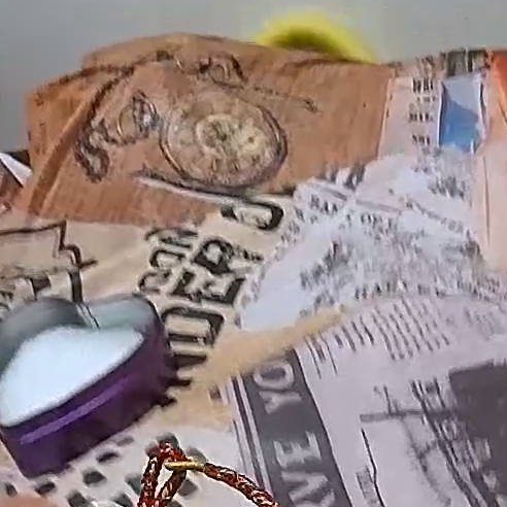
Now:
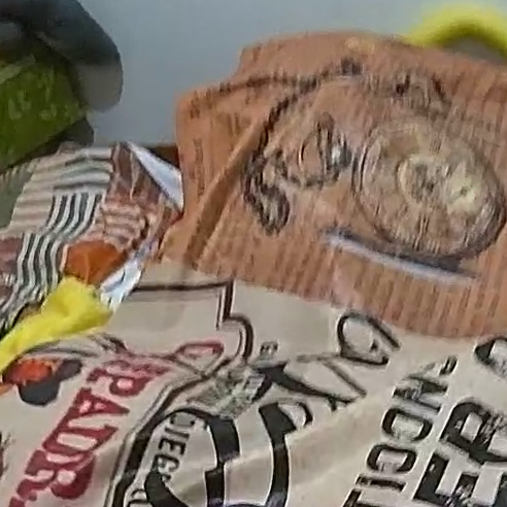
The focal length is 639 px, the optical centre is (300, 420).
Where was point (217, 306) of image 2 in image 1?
[54, 240]
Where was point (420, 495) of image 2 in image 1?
[172, 293]
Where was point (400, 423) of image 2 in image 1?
[162, 258]
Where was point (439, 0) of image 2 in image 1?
[277, 13]
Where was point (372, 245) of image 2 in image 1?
[173, 182]
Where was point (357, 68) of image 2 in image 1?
[170, 56]
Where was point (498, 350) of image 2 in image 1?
[238, 209]
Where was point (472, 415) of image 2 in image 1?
[215, 247]
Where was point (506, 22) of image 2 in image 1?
[334, 26]
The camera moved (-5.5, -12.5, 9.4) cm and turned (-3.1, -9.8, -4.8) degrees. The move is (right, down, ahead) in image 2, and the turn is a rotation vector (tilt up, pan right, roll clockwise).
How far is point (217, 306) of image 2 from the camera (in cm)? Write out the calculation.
In image 1: (54, 240)
Lens distortion: too large to triangulate
Depth ≈ 46.9 cm
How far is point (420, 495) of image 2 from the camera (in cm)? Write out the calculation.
In image 1: (172, 293)
Lens distortion: small
Corrected for the turn = (172, 293) rotated by (3.1, 9.8, 4.8) degrees = (294, 254)
Disparity in y = 254 - 495 = -241 px
Pixels from centre = 254 - 420 = -166 px
Depth = (focal length * move down - pixels from centre * move ahead) / disparity = (639 * (-12.5) - (-166) * 9.4) / (-241) = (-7987.5 - (-1560.4)) / (-241) = -6427.1 / (-241) = 26.7 cm
